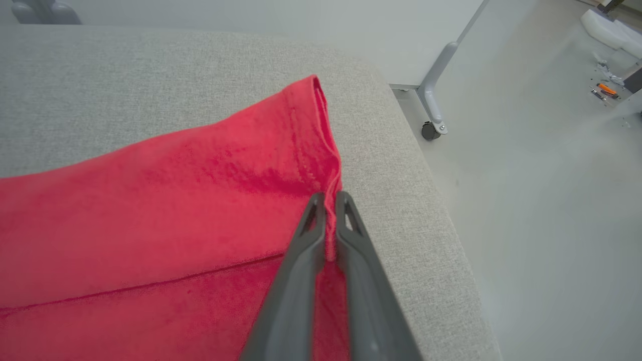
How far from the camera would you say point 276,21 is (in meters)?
0.58

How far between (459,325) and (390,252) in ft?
0.26

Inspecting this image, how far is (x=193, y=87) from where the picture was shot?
0.24 meters

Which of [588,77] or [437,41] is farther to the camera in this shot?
[588,77]

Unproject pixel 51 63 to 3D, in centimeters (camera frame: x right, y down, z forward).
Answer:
(-25.5, -11.1, 21.9)

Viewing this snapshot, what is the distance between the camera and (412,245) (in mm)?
221

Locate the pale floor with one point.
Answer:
(551, 200)

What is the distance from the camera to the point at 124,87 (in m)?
0.22

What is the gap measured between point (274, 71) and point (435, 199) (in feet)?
0.76

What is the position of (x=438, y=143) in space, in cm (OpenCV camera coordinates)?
(39.9, -12.5, 83.9)

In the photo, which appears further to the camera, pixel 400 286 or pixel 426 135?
pixel 426 135

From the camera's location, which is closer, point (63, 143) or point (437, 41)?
point (63, 143)

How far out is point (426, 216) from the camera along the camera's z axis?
0.796 feet

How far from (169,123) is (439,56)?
2.602 ft

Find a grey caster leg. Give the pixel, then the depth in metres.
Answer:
[431, 101], 0.816 metres

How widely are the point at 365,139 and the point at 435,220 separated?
10.9 centimetres

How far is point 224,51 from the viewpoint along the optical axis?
28.5 cm

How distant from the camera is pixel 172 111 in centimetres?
22.2

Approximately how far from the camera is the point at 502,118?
34.16 inches
